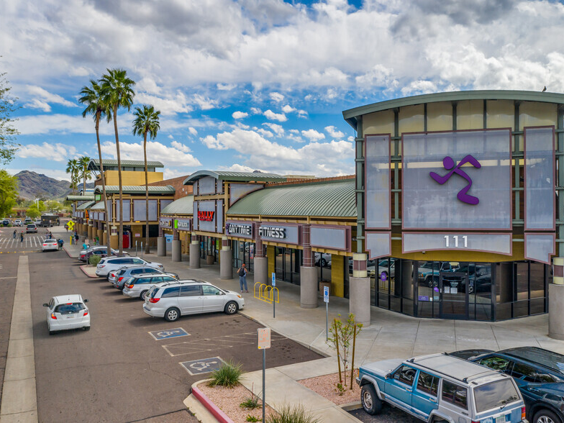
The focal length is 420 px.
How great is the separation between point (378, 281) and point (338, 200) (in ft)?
16.7

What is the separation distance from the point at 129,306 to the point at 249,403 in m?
14.9

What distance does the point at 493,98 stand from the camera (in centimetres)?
1687

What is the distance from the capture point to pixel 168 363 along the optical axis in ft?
46.9

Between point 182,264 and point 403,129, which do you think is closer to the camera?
point 403,129

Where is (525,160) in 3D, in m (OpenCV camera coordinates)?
(9.84, -2.08, 16.83)

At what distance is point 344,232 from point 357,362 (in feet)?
22.7

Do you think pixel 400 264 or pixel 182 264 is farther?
pixel 182 264

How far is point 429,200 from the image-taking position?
17.7m

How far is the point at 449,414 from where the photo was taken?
852 cm

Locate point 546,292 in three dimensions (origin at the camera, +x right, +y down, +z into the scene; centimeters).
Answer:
(1373, 421, 2163)

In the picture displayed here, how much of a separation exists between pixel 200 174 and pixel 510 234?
2451cm

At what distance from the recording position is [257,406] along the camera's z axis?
10684mm

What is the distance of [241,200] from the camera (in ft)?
104

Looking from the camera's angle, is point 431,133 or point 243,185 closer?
point 431,133

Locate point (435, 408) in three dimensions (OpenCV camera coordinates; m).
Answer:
(3.26, 4.20, 8.86)

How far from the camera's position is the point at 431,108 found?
17873mm

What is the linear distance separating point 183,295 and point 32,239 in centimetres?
6898

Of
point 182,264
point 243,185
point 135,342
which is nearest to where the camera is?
point 135,342

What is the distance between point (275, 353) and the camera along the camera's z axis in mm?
15259

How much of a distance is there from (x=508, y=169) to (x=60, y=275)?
3348cm

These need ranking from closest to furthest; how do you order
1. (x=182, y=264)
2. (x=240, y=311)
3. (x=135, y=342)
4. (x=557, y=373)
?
1. (x=557, y=373)
2. (x=135, y=342)
3. (x=240, y=311)
4. (x=182, y=264)

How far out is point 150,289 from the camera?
2061 cm
